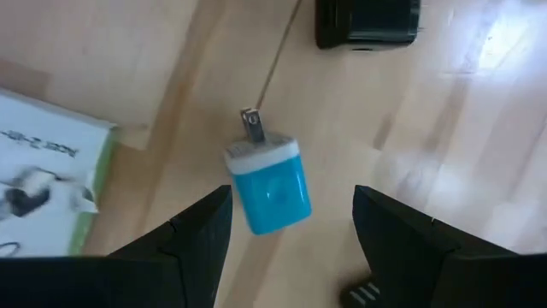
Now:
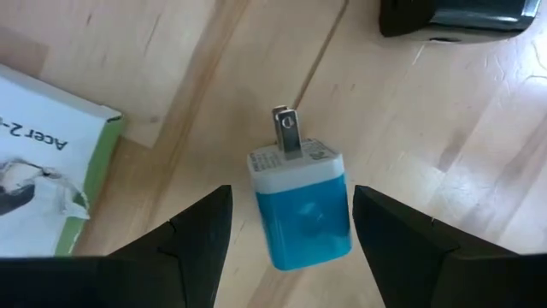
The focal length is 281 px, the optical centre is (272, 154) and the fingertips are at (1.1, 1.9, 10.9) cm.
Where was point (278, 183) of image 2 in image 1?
[249, 166]
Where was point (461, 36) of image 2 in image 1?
[372, 47]
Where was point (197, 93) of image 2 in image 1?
[178, 102]
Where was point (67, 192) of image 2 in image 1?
[78, 192]
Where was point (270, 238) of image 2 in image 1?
[247, 210]
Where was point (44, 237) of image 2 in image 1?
[61, 230]
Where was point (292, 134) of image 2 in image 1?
[257, 129]
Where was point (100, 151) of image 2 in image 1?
[104, 155]
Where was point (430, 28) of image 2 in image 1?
[349, 42]
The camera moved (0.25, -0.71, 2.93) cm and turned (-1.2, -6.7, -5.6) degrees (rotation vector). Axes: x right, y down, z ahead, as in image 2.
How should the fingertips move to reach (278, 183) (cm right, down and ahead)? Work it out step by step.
Match in image 1: (249, 166)
Lens distortion: small
Without the rotation = (249, 166) rotated by (1.2, 6.7, 5.6) degrees = (281, 159)
Disparity in y = 159 − 183 = -24 px
Pixels from centre = 159 − 154 = 5 px
Depth = (focal length × move down − pixels from centre × move ahead) / disparity = (281 × (-0.71) − 5 × 2.93) / (-24) = (-199.51 − 14.65) / (-24) = -214.16 / (-24) = 8.9 cm
Right of the camera = (x − centre x) × depth / focal length = (278 − 272) × 8.9 / 281 = 0.2 cm
Down from the camera = (y − centre y) × depth / focal length = (183 − 154) × 8.9 / 281 = 0.9 cm
Offset = (right, down, depth) − fingertips = (0.2, 0.9, 8.9) − (1.1, 1.9, 10.9) = (-0.9, -1.0, -2.0) cm
Between the fingers? maybe
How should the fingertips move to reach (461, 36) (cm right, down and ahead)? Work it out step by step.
Match in image 1: (372, 47)
Lens distortion: small
Without the rotation = (372, 47) rotated by (1.2, 6.7, 5.6) degrees = (423, 47)
Disparity in x = 423 − 461 = -38 px
Pixels from centre = 423 − 272 = 151 px
Depth = (focal length × move right − pixels from centre × move ahead) / disparity = (281 × 0.25 − 151 × 2.93) / (-38) = (70.25 − 442.43) / (-38) = -372.18 / (-38) = 9.8 cm
Right of the camera = (x − centre x) × depth / focal length = (461 − 272) × 9.8 / 281 = 6.6 cm
Down from the camera = (y − centre y) × depth / focal length = (36 − 154) × 9.8 / 281 = -4.1 cm
Offset = (right, down, depth) − fingertips = (6.6, -4.1, 9.8) − (1.1, 1.9, 10.9) = (5.5, -6.0, -1.1) cm
Between the fingers? no
